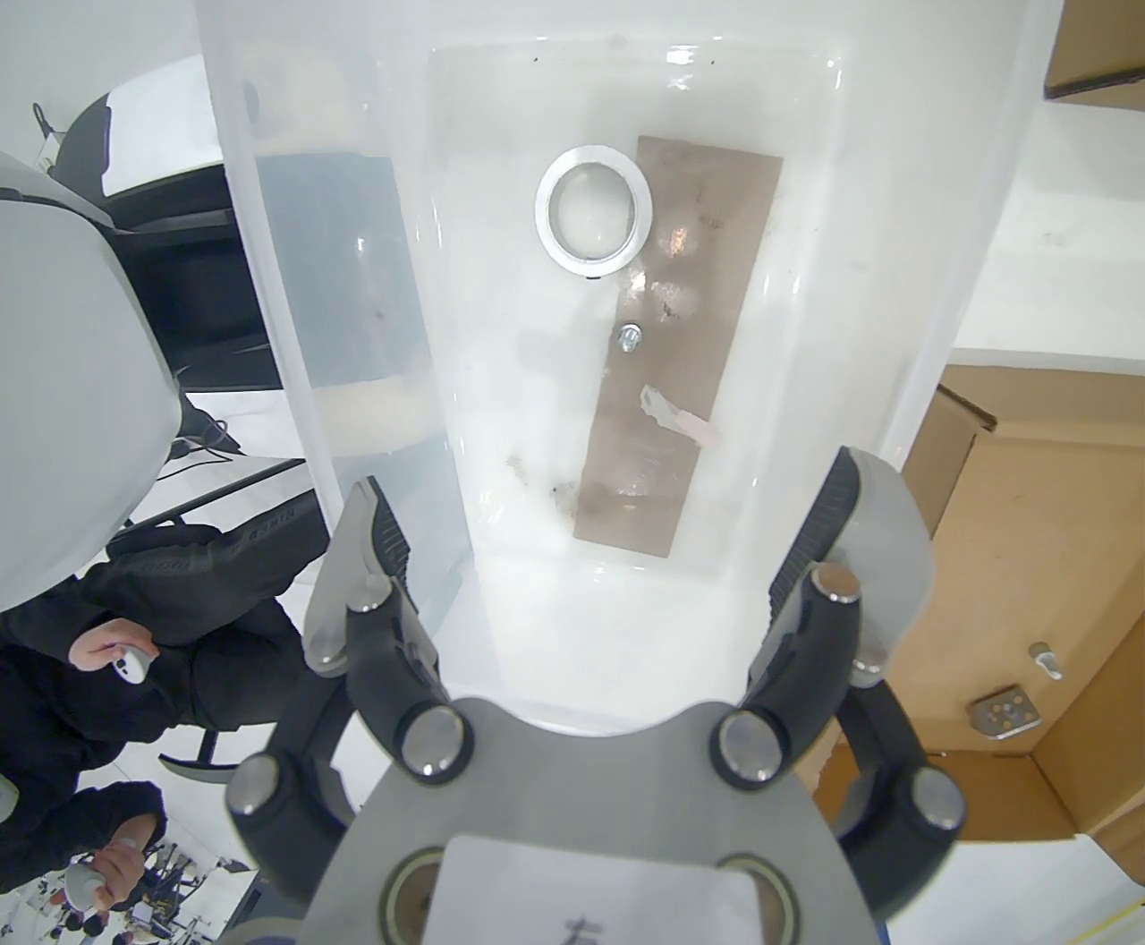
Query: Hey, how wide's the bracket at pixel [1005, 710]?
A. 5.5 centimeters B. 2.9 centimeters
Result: B
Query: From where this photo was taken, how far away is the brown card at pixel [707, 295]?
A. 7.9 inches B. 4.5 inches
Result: A
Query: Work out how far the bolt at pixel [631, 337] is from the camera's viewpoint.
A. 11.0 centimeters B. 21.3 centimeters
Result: B
